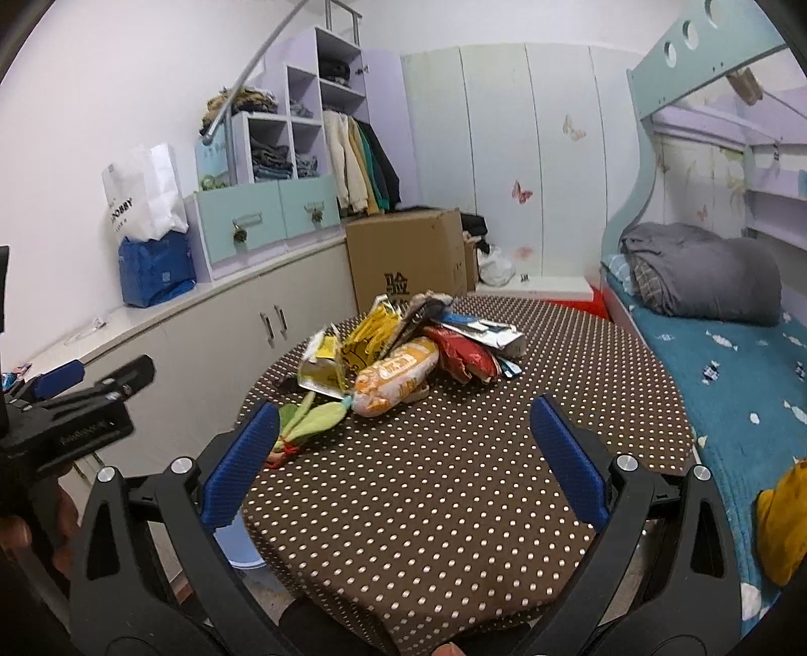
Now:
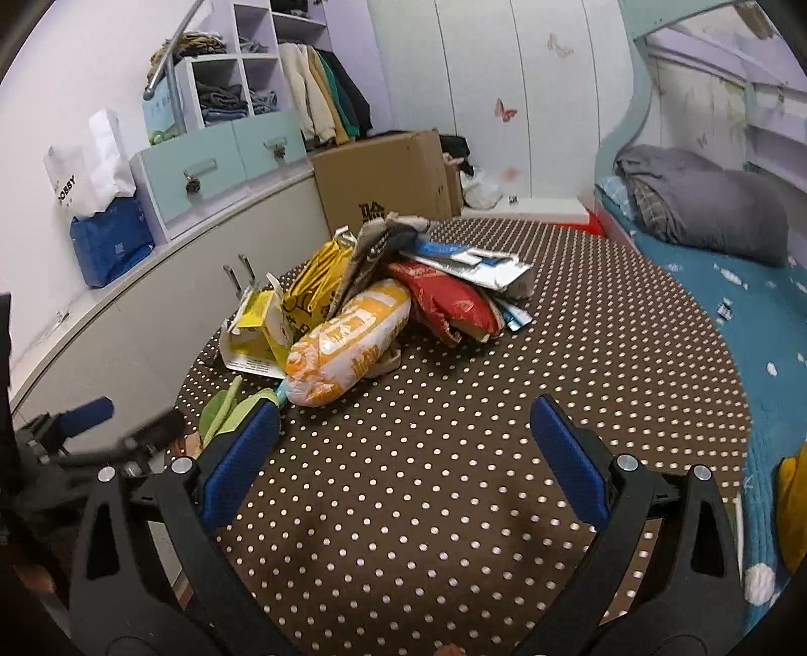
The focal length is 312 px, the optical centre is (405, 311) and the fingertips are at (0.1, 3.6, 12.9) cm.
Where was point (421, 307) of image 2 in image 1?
[447, 354]
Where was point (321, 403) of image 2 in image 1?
[373, 414]
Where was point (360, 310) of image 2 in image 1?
[406, 354]
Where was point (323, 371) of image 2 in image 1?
[380, 389]
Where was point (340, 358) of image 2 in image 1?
[392, 383]
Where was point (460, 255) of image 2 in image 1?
[474, 324]
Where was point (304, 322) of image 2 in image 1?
[355, 362]
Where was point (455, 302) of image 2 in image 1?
[469, 354]
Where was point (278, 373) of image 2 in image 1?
[336, 394]
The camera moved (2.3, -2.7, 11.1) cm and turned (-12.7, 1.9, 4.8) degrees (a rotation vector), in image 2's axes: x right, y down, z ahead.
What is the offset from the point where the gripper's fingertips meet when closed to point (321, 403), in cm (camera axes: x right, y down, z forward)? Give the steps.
In image 1: (373, 414)
Lens distortion: small
Without the rotation = (373, 414) rotated by (12.7, -1.9, -4.8) degrees = (370, 344)
Disparity in y = 344 − 403 = -59 px
Pixels from centre = 344 − 311 = 33 px
Depth = (focal length × move down − pixels from centre × move ahead) ÷ disparity = (312 × (-2.7) − 33 × 11.1) ÷ (-59) = (-842.4 − 366.3) ÷ (-59) = -1208.7 ÷ (-59) = 20.5 cm
Right of the camera ≈ -5.9 cm
Down from the camera ≈ 6.4 cm
From the fingertips = (right, down, depth) − fingertips = (-5.9, 6.4, 20.5) − (0.1, 3.6, 12.9) = (-6.0, 2.8, 7.6) cm
Between the fingers? no
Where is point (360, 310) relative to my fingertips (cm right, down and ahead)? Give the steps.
In image 1: (406, 354)
Lens distortion: small
Without the rotation = (406, 354) rotated by (12.7, -1.9, -4.8) degrees = (396, 285)
Disparity in x = 396 − 360 = 36 px
Pixels from centre = 396 − 405 = -9 px
Depth = (focal length × move right − pixels from centre × move ahead) ÷ disparity = (312 × 2.3 − (-9) × 11.1) ÷ 36 = (717.6 − (-99.9)) ÷ 36 = 817.5 ÷ 36 = 22.7 cm
Right of the camera = (x − centre x) × depth ÷ focal length = (360 − 405) × 22.7 ÷ 312 = -3.3 cm
Down from the camera = (y − centre y) × depth ÷ focal length = (310 − 311) × 22.7 ÷ 312 = -0.1 cm
From the fingertips = (right, down, depth) − fingertips = (-3.3, -0.1, 22.7) − (0.1, 3.6, 12.9) = (-3.4, -3.7, 9.8) cm
Between the fingers? no
